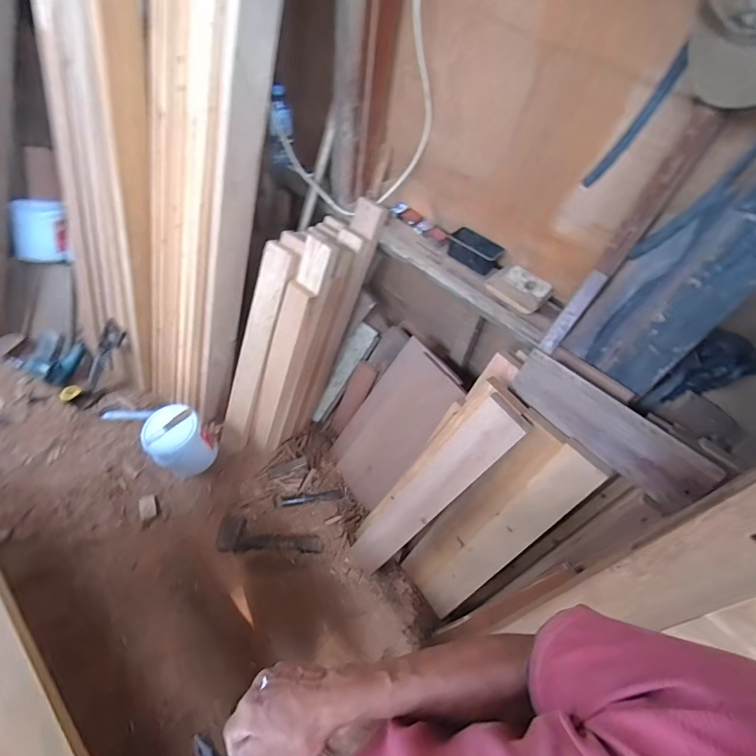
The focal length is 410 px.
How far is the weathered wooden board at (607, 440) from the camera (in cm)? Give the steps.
Edges: (519, 371), (705, 495)
Physical size ~ 46.2 cm
Apparent size = sqrt((705 - 519)**2 + (495 - 371)**2) = 224 px
Depth = focal length * physical size / apparent size = 410 * 46.2 / 224 = 84.6 cm
